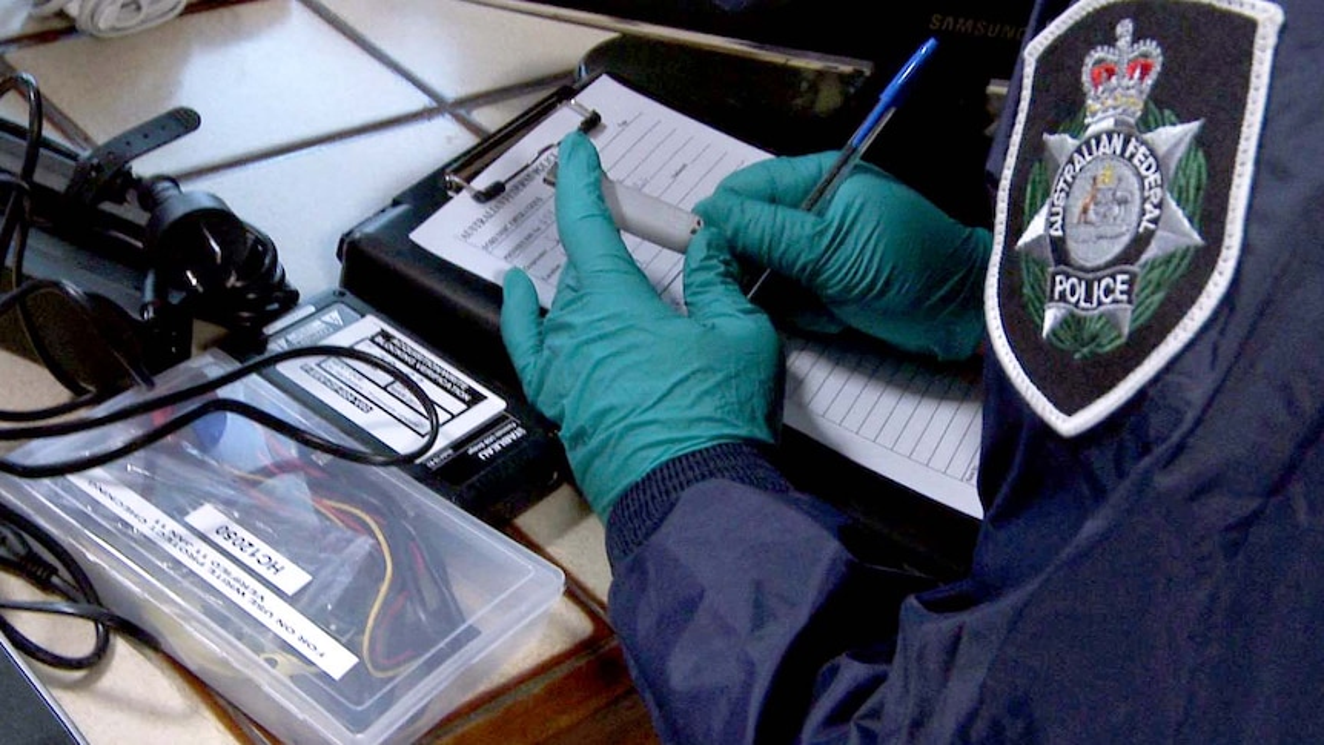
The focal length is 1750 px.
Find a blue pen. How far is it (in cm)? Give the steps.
Location: (860, 140)
Edges: (750, 297), (934, 39)
Span in the image = sqrt((934 - 750)^2 + (297 - 39)^2) = 317 px
Real span: about 14.3 cm
Depth = focal length * real span / span in the image = 1750 * 14.3 / 317 = 78.9 cm
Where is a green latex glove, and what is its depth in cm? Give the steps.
Location: (636, 347)
Edges: (562, 142), (704, 446)
Span in the image = sqrt((704 - 562)^2 + (446 - 142)^2) = 336 px
Real span: about 13.8 cm
Depth = focal length * real span / span in the image = 1750 * 13.8 / 336 = 71.9 cm
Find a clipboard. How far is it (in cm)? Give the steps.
Location: (481, 344)
Edges: (375, 215), (965, 556)
Span in the image = sqrt((965 - 375)^2 + (556 - 215)^2) = 681 px
Real span: about 29.5 cm
Depth = focal length * real span / span in the image = 1750 * 29.5 / 681 = 75.8 cm
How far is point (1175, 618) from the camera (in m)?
0.529
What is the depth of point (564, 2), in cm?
85.4
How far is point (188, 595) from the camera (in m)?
0.615
